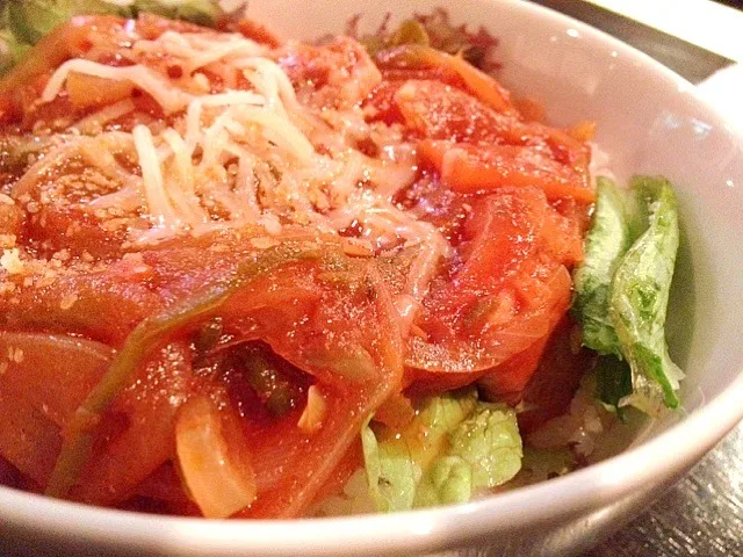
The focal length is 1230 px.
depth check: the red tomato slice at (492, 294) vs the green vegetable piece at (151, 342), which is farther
the red tomato slice
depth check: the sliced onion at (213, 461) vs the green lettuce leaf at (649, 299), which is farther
the green lettuce leaf
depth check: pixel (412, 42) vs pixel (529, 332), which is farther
pixel (412, 42)
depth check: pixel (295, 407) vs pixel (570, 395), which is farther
pixel (570, 395)
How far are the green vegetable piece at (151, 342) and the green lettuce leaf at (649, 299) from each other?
100 mm
